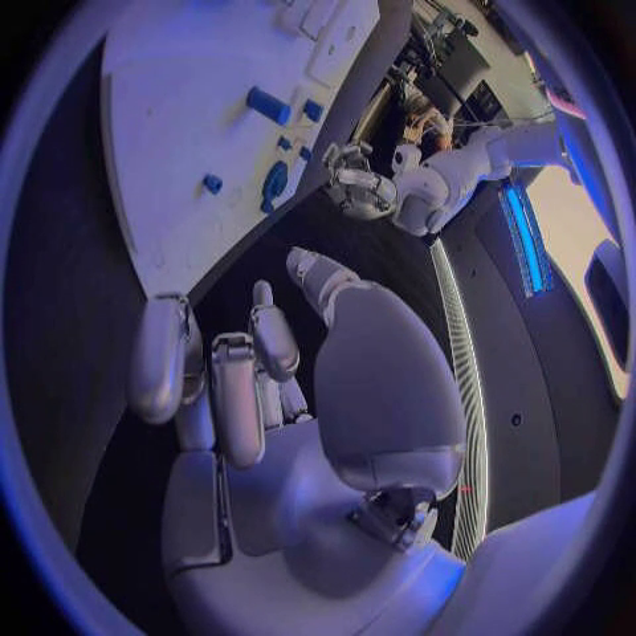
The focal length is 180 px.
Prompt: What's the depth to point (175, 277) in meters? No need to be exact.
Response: 0.17

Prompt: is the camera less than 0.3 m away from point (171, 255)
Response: yes

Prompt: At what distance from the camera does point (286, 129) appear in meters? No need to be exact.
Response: 0.20

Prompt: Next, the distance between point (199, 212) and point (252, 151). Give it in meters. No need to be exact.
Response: 0.09

